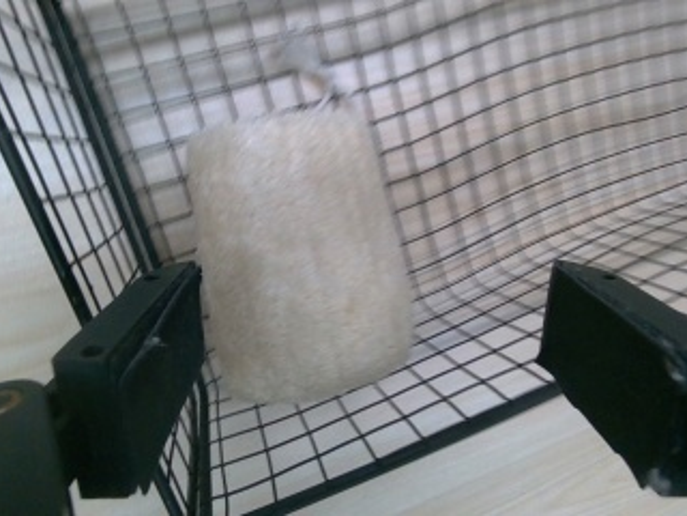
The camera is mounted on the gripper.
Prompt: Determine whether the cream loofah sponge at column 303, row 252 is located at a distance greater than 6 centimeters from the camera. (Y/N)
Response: Y

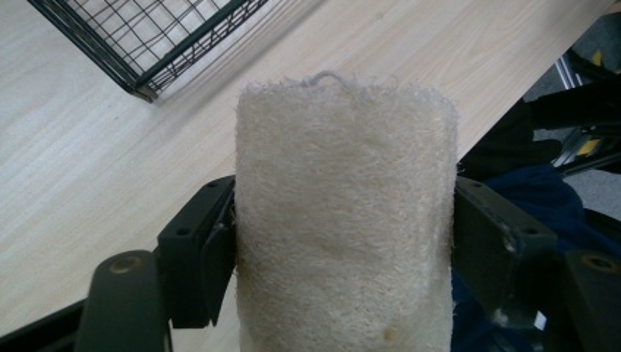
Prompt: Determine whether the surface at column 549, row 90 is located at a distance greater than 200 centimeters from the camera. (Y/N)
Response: N

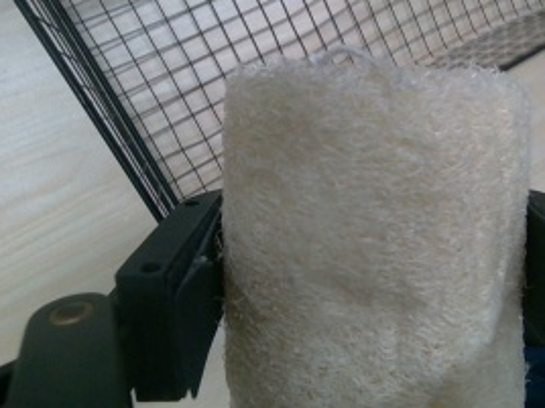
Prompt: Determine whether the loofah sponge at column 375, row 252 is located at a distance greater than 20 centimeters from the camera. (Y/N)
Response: N

